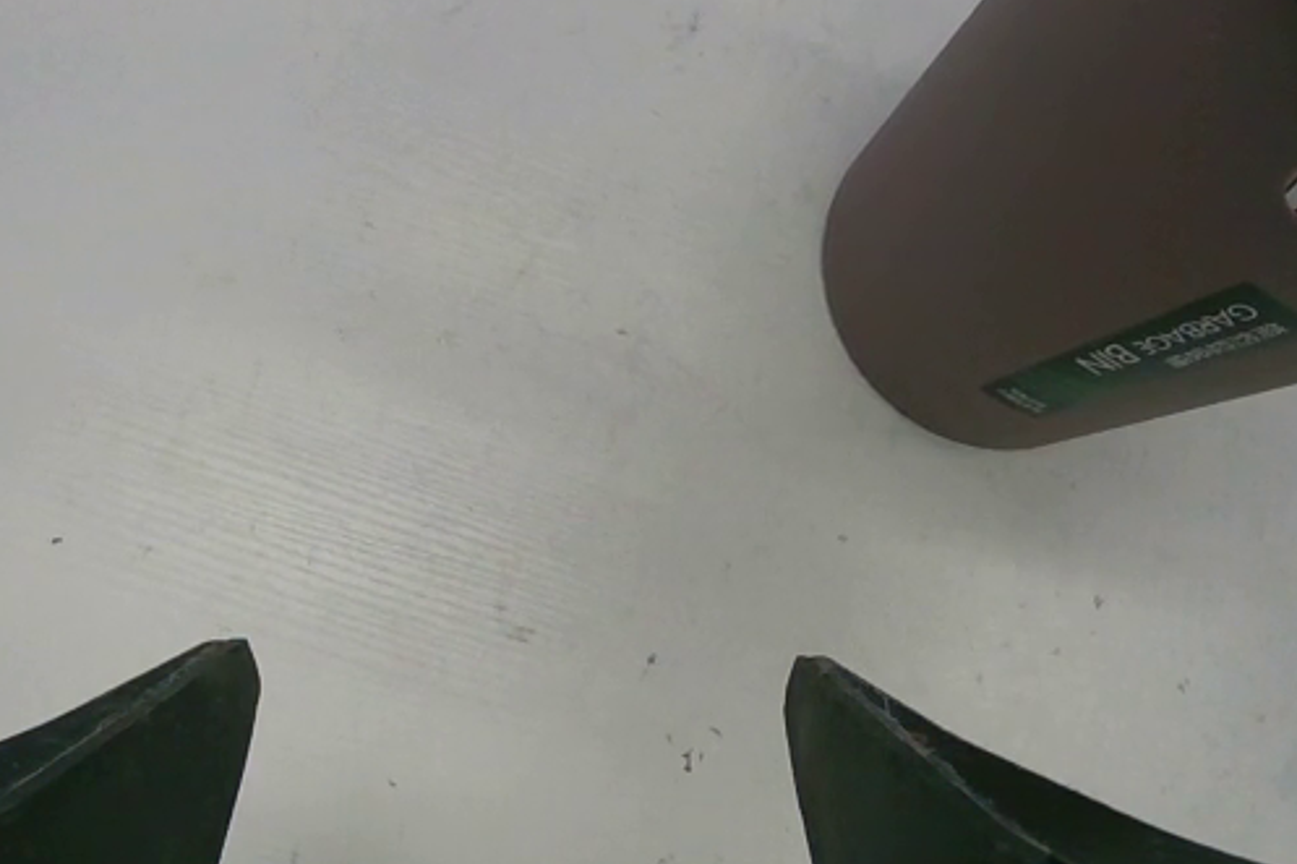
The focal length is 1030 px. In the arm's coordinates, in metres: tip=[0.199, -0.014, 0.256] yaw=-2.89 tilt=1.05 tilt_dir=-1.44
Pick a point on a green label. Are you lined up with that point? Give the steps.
Green label: at (1230, 322)
Going straight down, the gripper lands at: (414, 698)
Gap right in the picture ≈ 0.210 m
Gap up in the picture ≈ 0.102 m
Picture right, in the arm's axes = (cos(yaw), sin(yaw)) = (cos(-2.89), sin(-2.89)) = (-0.969, -0.249)
Picture up, in the arm's axes = (-sin(yaw), cos(yaw)) = (0.249, -0.969)
Move = gap right × picture right + gap up × picture up = 0.210 × (-0.969, -0.249) + 0.102 × (0.249, -0.969) = (-0.178, -0.151) m
Target = tip + move = (0.199, -0.014) + (-0.178, -0.151) = (0.021, -0.165) m
Length of the move = √((-0.178)² + (-0.151)²) = 0.233 m
Lined up (within 0.02 m)? 0.233 ≥ 0.02, so no
